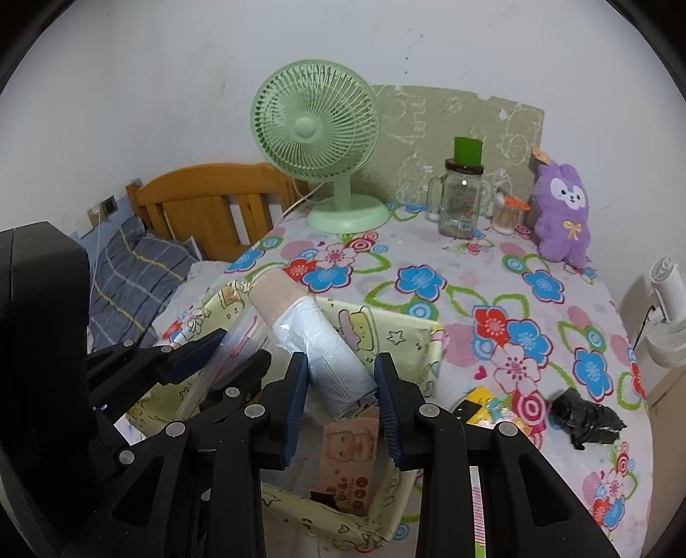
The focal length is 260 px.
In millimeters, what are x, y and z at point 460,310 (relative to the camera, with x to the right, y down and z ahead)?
(154, 22, 317)

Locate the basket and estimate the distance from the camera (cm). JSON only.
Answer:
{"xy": [398, 335], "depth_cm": 19.3}

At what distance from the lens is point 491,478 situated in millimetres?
56

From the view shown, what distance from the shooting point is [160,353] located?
0.123m

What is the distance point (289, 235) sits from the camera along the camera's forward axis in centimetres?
50.7

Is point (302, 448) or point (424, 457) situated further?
point (302, 448)

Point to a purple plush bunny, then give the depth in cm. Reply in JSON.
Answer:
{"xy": [561, 215], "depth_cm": 34.8}

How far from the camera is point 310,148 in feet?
1.187

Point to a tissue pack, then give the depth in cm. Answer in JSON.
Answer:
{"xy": [351, 455], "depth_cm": 16.4}

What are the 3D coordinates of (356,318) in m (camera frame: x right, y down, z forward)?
(0.012, 0.018, 0.201)

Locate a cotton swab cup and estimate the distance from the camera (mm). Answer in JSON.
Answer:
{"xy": [506, 215], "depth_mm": 439}

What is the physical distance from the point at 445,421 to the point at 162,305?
0.863m

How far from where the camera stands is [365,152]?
1.224 ft

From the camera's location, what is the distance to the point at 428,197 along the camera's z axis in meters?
0.560

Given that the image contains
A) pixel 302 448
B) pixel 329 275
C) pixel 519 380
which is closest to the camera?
pixel 302 448

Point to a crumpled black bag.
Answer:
(585, 419)

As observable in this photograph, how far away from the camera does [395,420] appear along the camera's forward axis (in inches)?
2.98

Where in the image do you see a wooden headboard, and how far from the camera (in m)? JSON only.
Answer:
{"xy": [206, 206], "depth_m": 0.783}

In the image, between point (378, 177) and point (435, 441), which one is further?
point (378, 177)

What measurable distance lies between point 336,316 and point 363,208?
0.374 m

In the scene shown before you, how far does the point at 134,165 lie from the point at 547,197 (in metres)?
1.445

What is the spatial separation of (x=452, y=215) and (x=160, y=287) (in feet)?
2.771

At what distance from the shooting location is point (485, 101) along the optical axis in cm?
36.9
